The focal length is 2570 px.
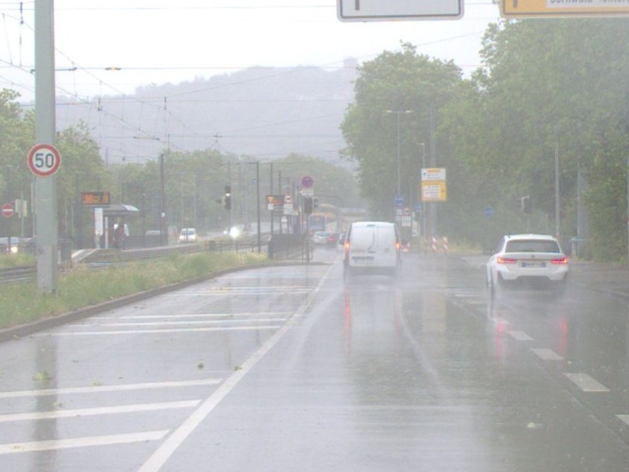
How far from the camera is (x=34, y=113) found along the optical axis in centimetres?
4651

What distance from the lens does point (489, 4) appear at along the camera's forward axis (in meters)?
45.5

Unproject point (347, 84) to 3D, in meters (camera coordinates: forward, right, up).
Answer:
(46.16, 0.60, 2.71)

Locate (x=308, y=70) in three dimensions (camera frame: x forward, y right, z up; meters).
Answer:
(46.01, -0.10, 2.93)

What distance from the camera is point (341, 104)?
46.1 meters

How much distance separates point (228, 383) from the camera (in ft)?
152

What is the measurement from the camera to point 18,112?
4643 cm

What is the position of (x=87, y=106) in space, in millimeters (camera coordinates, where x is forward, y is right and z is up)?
(46235, -4049, 2310)

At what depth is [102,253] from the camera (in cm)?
4672

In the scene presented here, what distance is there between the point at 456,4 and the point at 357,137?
293 cm

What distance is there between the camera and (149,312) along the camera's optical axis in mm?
46519

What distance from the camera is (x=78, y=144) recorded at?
4654 centimetres

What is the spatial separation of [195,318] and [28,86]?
5.06 meters

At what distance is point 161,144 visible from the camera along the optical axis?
46.2 meters
